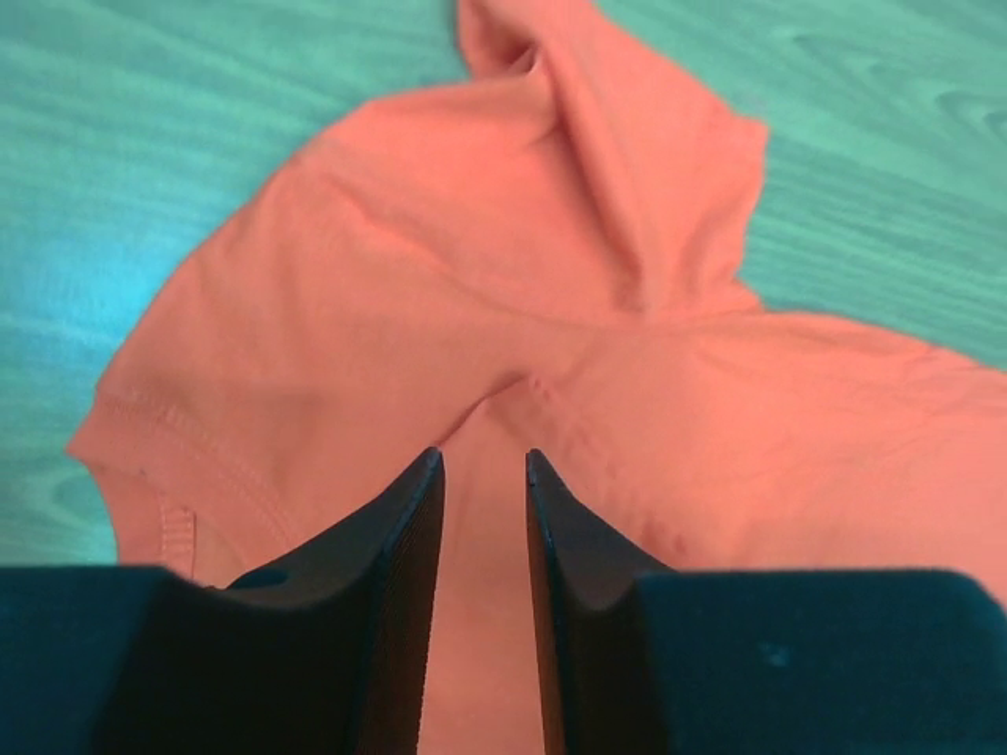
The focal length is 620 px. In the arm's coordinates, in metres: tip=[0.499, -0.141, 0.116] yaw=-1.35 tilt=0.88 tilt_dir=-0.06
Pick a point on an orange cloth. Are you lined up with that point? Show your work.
Orange cloth: pixel (488, 271)
Spot straight below the gripper: (412, 422)
Error right in the picture ≈ 0.030 m
Error up in the picture ≈ 0.060 m
Picture right, in the arm's axes = (cos(yaw), sin(yaw)) = (cos(-1.35), sin(-1.35)) = (0.219, -0.976)
Picture up, in the arm's axes = (-sin(yaw), cos(yaw)) = (0.976, 0.219)
Move = error right · picture right + error up · picture up = 0.030 · (0.219, -0.976) + 0.060 · (0.976, 0.219) = (0.065, -0.016) m
New position = tip + move = (0.499, -0.141) + (0.065, -0.016) = (0.564, -0.157) m
Distance to move = √(0.065² + (-0.016)²) = 0.067 m
Lined up (within 0.02 m)? 0.067 ≥ 0.02, so no
